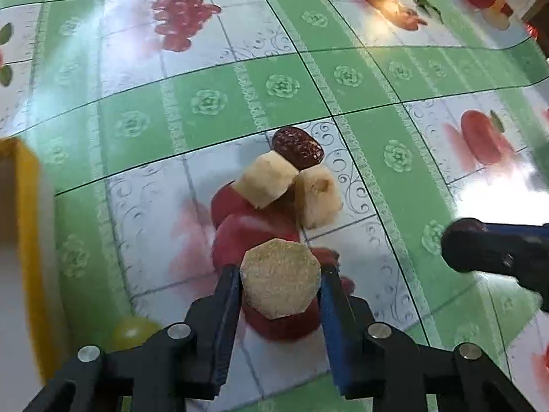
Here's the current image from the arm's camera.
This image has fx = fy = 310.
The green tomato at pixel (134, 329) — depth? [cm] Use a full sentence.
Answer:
The camera is separated from the green tomato at pixel (134, 329) by 11.2 cm.
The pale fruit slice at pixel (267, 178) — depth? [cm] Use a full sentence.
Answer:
The camera is separated from the pale fruit slice at pixel (267, 178) by 14.1 cm.
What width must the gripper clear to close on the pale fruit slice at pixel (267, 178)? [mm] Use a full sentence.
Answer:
The span of the pale fruit slice at pixel (267, 178) from edge to edge is 27 mm.
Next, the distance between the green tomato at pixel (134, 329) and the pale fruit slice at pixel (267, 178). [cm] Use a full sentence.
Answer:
The straight-line distance between the green tomato at pixel (134, 329) and the pale fruit slice at pixel (267, 178) is 9.1 cm.
